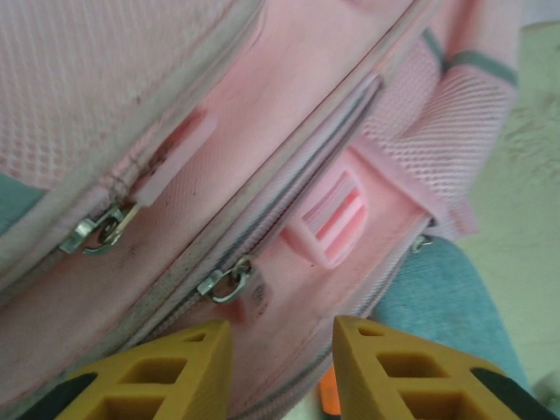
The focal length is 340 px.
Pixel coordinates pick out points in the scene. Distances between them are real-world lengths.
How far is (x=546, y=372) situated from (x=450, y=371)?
0.209 meters

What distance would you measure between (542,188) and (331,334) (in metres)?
0.229

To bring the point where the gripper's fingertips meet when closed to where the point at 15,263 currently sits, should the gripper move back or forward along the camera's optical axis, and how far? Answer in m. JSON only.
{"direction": "back", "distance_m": 0.030}

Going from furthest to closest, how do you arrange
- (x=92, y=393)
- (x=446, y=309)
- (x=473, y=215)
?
(x=473, y=215)
(x=446, y=309)
(x=92, y=393)

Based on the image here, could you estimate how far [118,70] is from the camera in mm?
71

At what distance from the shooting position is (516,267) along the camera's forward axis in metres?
0.217

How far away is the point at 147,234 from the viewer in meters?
0.086

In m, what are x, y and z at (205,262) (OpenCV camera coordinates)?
(-0.019, 0.015, 0.091)

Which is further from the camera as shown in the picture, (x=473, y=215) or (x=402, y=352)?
(x=473, y=215)

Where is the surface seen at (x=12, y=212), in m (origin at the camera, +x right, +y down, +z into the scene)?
(-0.048, 0.001, 0.061)

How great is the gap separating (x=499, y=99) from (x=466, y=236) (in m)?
0.083

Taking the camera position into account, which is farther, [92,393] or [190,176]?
[190,176]

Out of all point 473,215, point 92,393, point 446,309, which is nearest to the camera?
point 92,393

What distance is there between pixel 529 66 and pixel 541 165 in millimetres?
87

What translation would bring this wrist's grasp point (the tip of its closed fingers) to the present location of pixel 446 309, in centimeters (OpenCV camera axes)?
(7.3, 1.0, 5.3)

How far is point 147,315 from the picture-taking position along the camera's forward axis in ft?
0.279

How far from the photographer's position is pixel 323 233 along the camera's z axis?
0.116 m

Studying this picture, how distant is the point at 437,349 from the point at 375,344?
13 mm

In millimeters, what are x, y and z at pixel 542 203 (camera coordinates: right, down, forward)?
(191, -3, 242)

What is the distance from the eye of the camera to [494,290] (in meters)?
0.205

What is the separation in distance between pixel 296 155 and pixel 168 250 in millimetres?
45

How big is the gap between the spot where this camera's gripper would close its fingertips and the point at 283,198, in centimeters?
3.8

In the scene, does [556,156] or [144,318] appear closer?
[144,318]

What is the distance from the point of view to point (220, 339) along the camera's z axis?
0.267ft

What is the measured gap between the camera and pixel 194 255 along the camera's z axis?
0.089 meters

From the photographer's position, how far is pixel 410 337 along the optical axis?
0.252 feet

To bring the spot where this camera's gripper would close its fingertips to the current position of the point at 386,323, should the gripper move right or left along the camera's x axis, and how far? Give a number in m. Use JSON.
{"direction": "right", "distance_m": 0.045}
